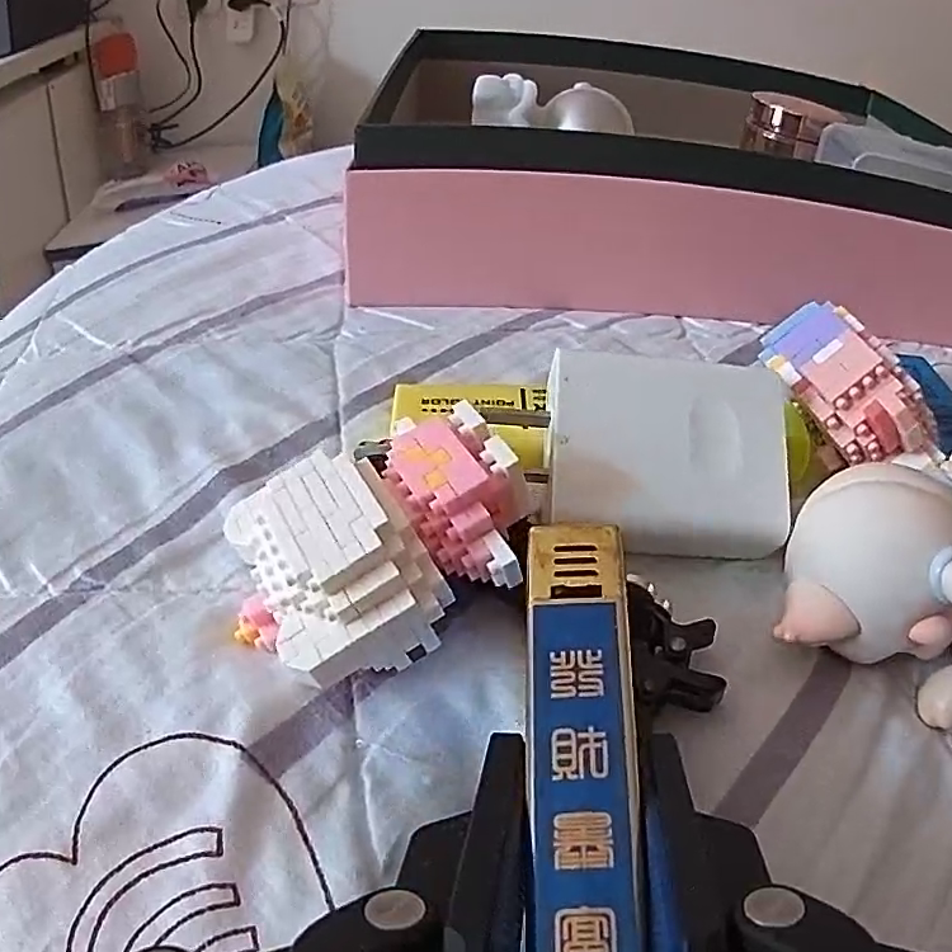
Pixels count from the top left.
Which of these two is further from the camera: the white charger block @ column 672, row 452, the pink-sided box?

pink-sided box

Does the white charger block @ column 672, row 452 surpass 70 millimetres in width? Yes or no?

no

